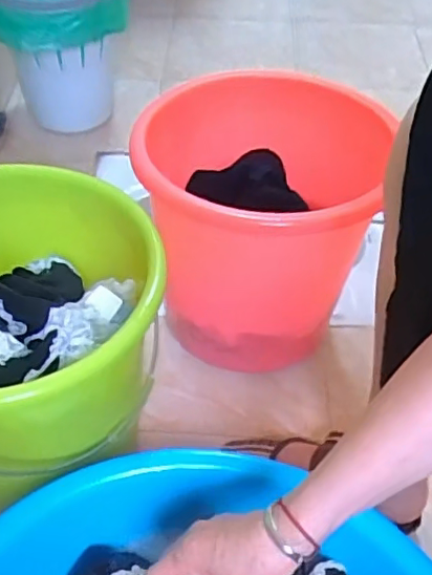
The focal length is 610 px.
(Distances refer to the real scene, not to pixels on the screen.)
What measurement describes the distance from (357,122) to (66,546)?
0.638 metres

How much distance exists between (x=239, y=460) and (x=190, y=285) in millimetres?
236

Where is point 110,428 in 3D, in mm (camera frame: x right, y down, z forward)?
(-105, 141, 589)

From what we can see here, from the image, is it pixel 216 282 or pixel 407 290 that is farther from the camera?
pixel 216 282

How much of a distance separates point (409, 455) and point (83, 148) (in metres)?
1.061

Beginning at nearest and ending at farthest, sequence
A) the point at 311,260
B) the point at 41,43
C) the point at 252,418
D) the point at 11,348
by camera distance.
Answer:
1. the point at 11,348
2. the point at 311,260
3. the point at 252,418
4. the point at 41,43

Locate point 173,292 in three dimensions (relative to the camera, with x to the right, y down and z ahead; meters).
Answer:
(-0.053, 0.007, 0.758)

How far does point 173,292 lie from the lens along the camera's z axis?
2.486ft

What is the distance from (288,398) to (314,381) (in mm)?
62

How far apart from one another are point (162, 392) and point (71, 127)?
0.649m

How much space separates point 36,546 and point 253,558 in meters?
0.254

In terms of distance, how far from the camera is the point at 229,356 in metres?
0.823

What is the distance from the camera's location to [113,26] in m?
1.155

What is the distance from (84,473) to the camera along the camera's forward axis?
21.82 inches

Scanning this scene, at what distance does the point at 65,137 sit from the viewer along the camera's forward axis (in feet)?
4.134

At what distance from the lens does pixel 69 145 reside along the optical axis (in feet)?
4.187

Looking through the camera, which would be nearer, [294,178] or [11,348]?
[11,348]

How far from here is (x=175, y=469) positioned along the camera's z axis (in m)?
0.573

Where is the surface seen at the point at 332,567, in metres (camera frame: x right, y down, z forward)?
(0.113, 0.268, 0.559)

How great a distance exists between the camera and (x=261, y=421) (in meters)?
0.814

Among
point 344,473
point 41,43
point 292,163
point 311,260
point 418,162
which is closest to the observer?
point 344,473

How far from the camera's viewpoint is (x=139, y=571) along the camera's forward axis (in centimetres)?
56.4

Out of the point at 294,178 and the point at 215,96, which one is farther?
the point at 294,178
